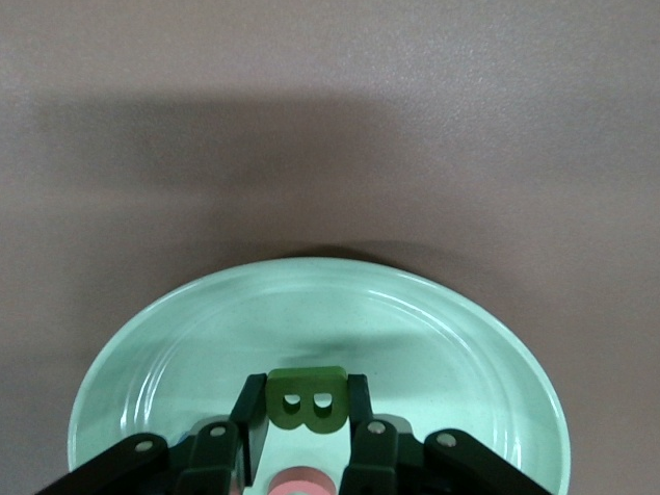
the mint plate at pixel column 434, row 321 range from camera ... 15.4 cm.
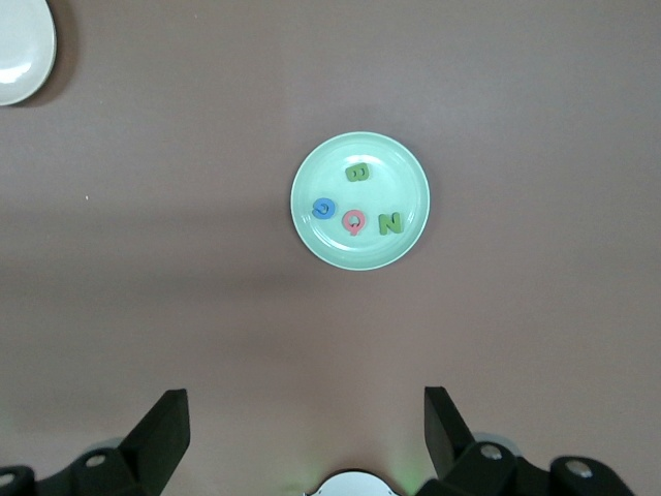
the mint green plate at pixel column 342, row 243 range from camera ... 60.4 cm.
